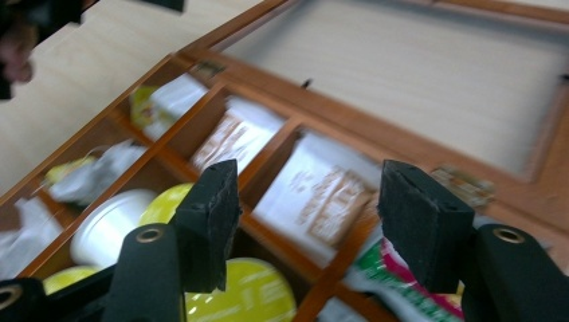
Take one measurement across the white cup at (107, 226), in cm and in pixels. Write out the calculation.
Real span: about 4.6 cm
Edges: (84, 265), (128, 191)
Apparent span = sqrt((128 - 84)^2 + (265 - 191)^2) = 86 px
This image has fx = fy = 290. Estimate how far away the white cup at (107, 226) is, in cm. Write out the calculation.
Distance = focal length * real span / apparent span = 290 * 4.6 / 86 = 15.5 cm
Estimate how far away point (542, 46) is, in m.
0.220
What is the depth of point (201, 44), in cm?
23.1
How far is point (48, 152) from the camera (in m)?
0.276
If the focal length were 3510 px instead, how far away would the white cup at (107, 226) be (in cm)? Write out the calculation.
Distance = focal length * real span / apparent span = 3510 * 4.6 / 86 = 187.7 cm
